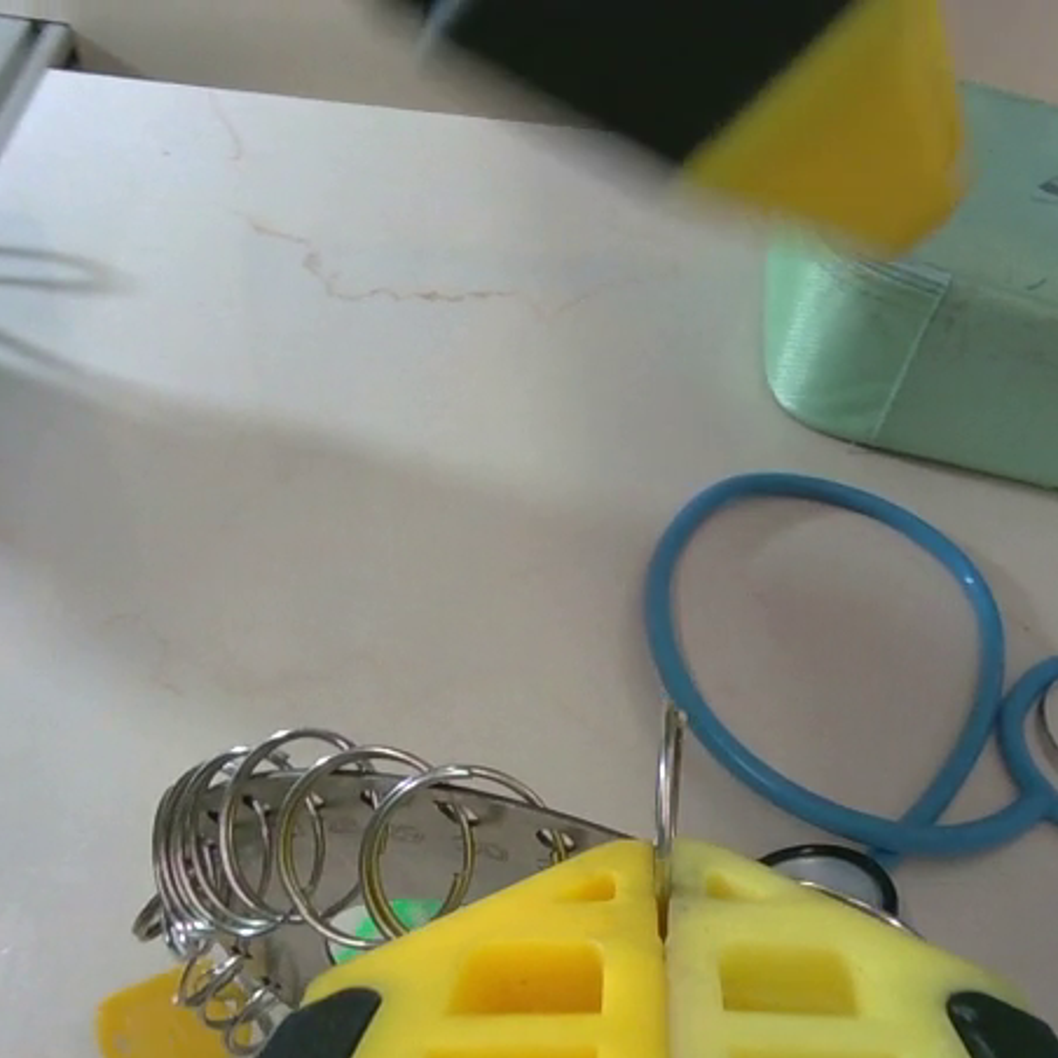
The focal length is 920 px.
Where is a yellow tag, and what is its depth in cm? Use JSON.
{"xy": [153, 1031], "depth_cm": 19.5}
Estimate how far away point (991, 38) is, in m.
0.645
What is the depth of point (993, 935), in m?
0.264
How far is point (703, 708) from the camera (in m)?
0.288
